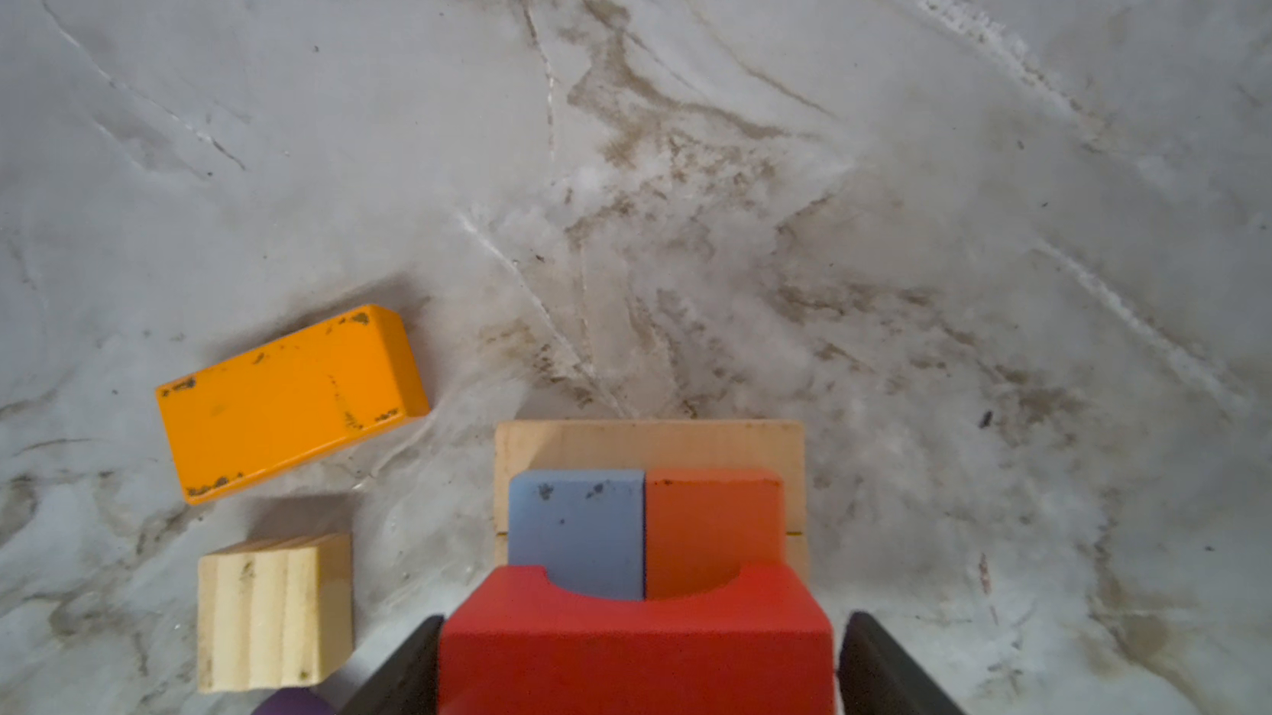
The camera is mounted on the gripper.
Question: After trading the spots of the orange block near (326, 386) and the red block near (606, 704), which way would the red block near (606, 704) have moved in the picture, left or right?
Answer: left

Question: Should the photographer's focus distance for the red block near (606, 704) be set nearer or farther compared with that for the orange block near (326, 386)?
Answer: nearer

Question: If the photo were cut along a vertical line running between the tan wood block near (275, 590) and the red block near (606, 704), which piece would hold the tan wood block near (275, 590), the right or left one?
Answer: left

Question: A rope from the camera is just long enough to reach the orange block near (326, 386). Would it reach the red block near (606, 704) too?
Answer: yes

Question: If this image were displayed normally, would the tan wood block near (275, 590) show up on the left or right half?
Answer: left

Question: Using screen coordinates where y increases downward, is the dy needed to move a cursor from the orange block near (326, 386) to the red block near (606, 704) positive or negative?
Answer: positive

